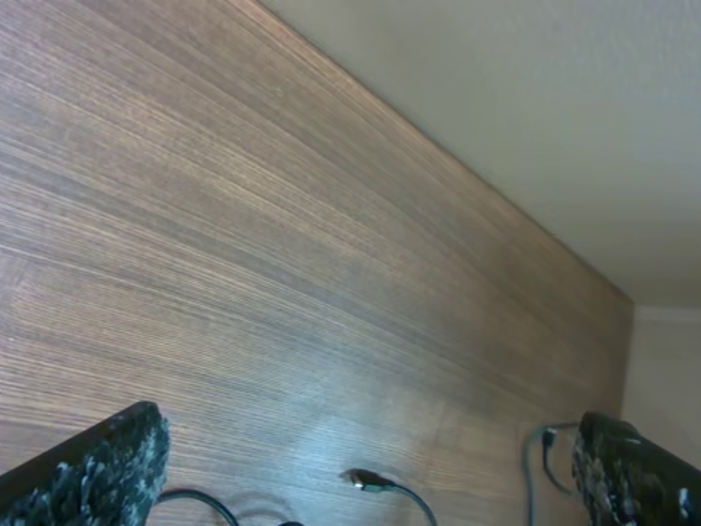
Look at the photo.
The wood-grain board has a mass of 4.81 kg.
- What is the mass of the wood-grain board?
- The wood-grain board has a mass of 4.81 kg.
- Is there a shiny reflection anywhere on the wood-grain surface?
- Yes, a soft bluish-white glare near the bottom
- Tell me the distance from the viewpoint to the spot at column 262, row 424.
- 425 mm
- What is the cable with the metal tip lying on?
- A brown wood-grain surface
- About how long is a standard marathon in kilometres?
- A standard marathon is about 42.2 kilometres long.
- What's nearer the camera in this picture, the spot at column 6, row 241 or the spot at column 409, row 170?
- the spot at column 6, row 241
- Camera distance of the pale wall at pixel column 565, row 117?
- 467 mm
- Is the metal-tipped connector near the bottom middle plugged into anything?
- No, its metal end is exposed and not plugged into anything.
